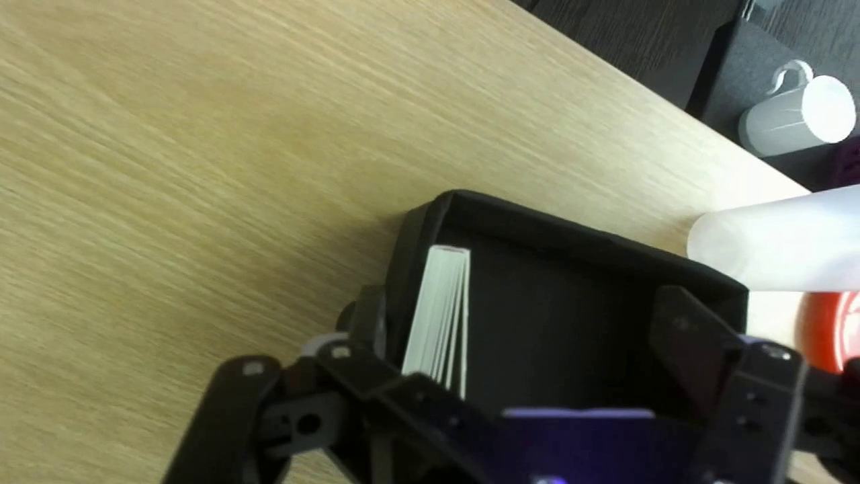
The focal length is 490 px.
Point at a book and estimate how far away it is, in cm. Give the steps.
Location: (441, 305)
Opposite edges: (412, 319), (468, 322)
Span in pixels = √((468 − 412)² + (322 − 319)²) = 56 px
Actual span ≈ 1.9 cm
Distance from the camera = focal length × actual span ÷ span in pixels = 490 × 1.9 ÷ 56 = 16.6 cm
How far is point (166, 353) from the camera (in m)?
0.23
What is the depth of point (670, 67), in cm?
76.3
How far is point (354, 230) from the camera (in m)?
0.26
